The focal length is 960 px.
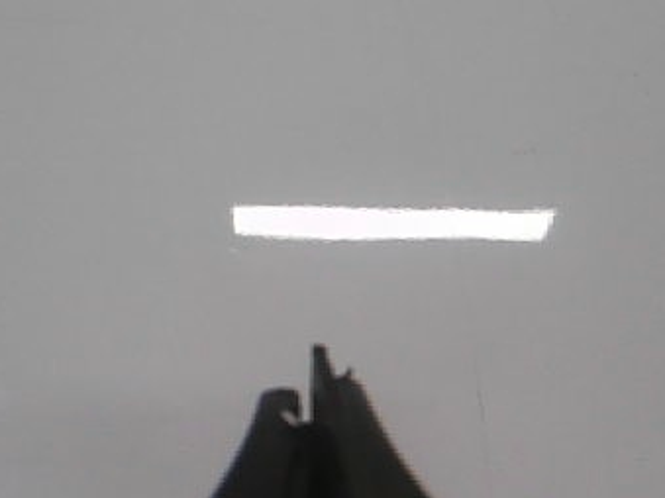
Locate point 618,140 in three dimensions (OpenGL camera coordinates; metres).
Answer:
(0.110, 0.042, -0.373)

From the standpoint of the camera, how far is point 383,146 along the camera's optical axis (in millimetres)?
371

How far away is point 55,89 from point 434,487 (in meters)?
0.21

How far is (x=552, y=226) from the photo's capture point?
1.214 ft

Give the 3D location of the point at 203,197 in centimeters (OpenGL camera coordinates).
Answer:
(-5.0, 2.0, -36.8)

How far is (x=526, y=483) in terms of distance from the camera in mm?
364

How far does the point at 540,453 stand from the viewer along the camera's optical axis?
1.195 ft

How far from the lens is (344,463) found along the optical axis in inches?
3.67

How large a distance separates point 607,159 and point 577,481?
120 mm

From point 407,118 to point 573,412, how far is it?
126 millimetres

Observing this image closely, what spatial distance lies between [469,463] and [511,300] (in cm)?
6.2

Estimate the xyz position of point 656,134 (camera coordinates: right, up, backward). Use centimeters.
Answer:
(12.4, 4.4, -37.4)

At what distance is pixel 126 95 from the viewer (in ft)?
1.22

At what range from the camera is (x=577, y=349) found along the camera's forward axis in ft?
1.20

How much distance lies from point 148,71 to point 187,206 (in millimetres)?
56

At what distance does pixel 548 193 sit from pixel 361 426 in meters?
0.28

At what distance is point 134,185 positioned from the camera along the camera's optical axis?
369 millimetres

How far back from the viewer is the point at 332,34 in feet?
1.23
